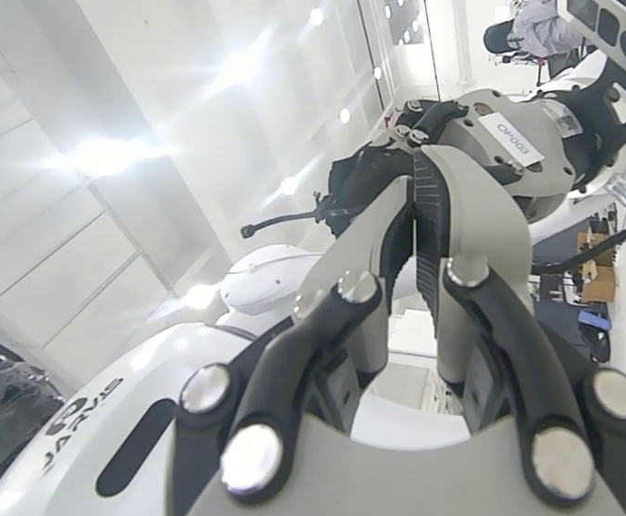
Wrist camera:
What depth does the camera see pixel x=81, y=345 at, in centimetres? ~489.5cm.
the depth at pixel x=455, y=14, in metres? ~5.757m.
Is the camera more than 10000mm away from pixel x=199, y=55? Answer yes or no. No.
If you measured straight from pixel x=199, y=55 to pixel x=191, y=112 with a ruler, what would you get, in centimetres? ~61.7cm.
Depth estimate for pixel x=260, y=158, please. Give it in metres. ~5.362m.
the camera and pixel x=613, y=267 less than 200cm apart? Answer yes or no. No.
